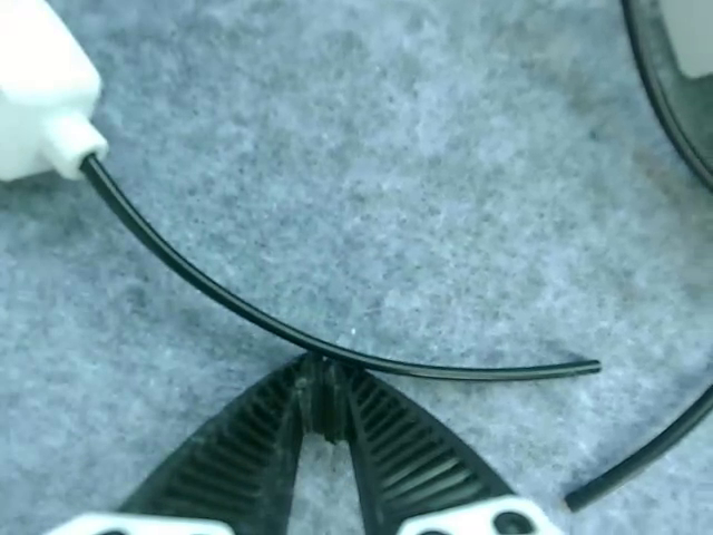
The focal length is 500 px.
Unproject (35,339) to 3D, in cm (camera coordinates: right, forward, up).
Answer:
(-8.1, 12.2, -1.7)

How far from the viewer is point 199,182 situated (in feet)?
0.41

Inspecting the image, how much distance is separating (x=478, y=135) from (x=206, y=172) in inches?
2.68

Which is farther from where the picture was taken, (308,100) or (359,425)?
(308,100)

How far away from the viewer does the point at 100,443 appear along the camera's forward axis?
0.407 feet

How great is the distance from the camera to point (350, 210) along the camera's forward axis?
0.13m

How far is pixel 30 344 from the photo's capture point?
12.2cm

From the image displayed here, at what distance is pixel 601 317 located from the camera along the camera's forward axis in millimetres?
130

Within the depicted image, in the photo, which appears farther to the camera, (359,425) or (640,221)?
(640,221)

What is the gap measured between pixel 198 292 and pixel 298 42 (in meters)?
0.07

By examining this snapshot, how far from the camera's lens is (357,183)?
126 millimetres

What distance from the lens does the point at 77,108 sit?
0.10 metres

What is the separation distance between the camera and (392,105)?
0.12m

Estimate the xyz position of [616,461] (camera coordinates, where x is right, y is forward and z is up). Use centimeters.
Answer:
(6.5, 13.1, -5.0)

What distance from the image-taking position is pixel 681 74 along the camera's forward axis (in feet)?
0.42

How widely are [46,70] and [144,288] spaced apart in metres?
0.05

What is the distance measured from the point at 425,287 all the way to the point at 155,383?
0.233 feet

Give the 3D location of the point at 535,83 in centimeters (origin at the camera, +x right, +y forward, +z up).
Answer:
(4.2, 12.6, 4.6)

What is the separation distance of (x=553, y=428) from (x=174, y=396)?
0.316 ft

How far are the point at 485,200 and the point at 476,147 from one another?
0.01m

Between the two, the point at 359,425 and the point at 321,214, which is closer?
the point at 359,425
